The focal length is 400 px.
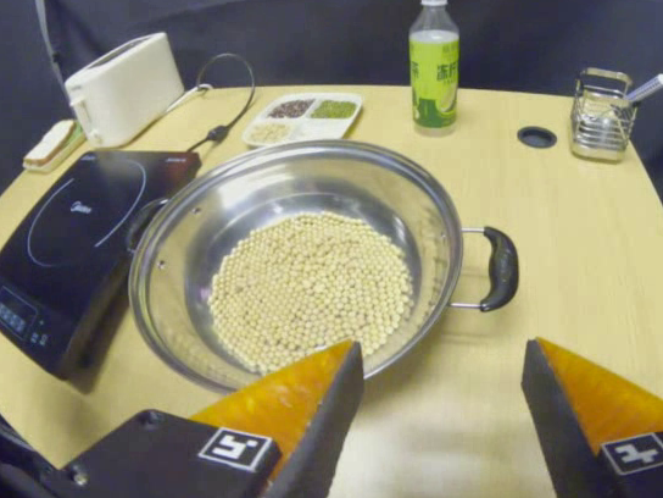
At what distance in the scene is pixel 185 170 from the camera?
1.482 feet

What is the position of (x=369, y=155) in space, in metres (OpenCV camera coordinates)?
(0.034, -0.097, 0.352)

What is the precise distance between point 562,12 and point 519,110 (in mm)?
260

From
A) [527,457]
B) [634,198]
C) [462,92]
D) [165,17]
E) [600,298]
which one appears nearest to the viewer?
[527,457]

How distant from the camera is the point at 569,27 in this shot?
0.504 meters

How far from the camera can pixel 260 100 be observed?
66.9cm

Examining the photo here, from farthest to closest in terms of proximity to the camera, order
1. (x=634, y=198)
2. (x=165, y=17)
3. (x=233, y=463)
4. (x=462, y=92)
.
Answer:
(x=165, y=17) → (x=462, y=92) → (x=634, y=198) → (x=233, y=463)

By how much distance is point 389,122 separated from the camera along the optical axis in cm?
54.8

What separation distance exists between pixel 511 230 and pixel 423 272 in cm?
11.9

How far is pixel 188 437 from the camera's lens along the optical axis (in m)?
0.084

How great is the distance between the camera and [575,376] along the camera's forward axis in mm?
103

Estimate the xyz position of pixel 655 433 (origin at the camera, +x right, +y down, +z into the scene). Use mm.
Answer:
(70, 55, 60)

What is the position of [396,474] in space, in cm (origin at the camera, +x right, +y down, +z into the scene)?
(3.0, 17.9, 23.0)

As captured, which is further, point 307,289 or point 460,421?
point 307,289

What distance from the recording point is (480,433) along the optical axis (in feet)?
0.771

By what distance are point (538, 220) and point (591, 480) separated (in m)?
0.351

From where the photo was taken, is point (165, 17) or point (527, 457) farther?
point (165, 17)

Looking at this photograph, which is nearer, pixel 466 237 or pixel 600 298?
pixel 600 298

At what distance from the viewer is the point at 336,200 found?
391mm

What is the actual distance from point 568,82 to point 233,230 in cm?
67.6

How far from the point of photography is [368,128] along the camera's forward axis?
54.5cm

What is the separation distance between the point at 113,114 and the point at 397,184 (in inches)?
21.74

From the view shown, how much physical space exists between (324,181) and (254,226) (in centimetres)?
8.9
